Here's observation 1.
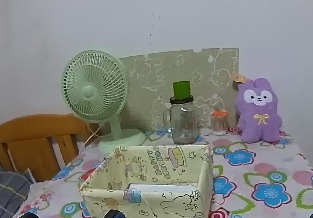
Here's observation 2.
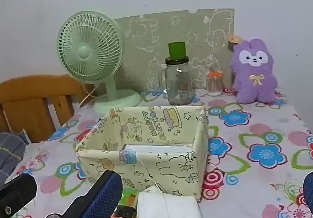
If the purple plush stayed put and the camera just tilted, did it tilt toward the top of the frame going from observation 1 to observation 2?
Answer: no
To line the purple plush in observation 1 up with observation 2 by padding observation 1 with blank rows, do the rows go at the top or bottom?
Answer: bottom
